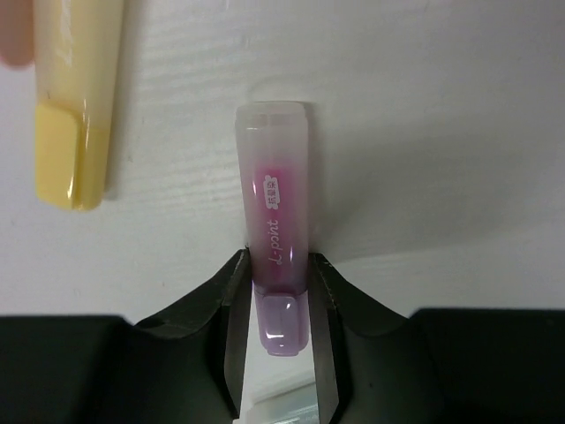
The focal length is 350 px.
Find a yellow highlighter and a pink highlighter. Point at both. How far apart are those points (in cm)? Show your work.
Yellow highlighter: pixel (77, 31), depth ≈ 9.6 cm
Pink highlighter: pixel (271, 128), depth ≈ 10.5 cm
Difference across the image ≈ 6.0 cm
Depth difference = 10.5 - 9.6 = 0.9 cm
Straight-line distance = √(difference across the image² + depth difference²) = √(6.0² + 0.9²) = 6.1 cm
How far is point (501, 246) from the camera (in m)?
0.132
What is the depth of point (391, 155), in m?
0.118
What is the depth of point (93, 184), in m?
0.129
